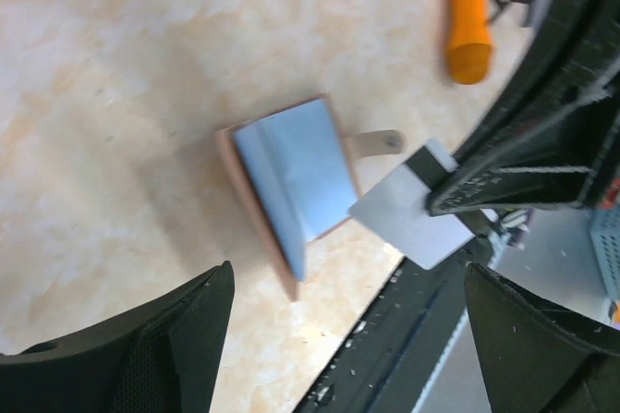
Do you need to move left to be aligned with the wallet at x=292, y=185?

yes

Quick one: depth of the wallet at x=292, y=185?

11.6 inches

